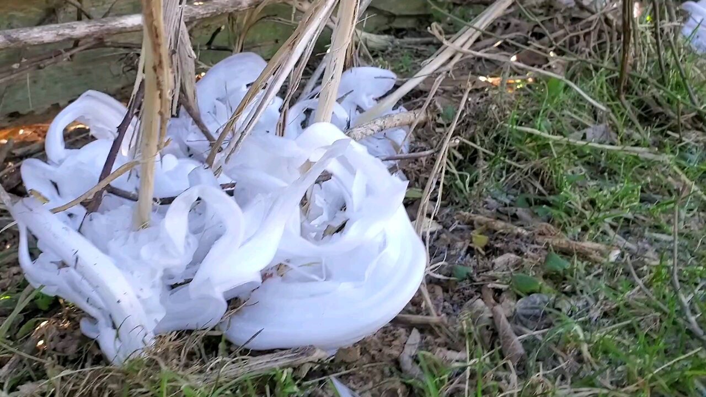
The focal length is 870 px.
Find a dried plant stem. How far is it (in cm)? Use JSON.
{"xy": [519, 65], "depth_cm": 54.2}
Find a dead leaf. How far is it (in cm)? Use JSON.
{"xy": [503, 329], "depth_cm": 42.4}
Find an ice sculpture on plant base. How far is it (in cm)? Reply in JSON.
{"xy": [226, 237], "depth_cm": 37.4}
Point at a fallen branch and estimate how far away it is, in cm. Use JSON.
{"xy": [551, 241], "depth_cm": 47.4}
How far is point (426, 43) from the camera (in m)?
0.663
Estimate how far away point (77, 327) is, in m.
0.398
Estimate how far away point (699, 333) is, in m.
0.415
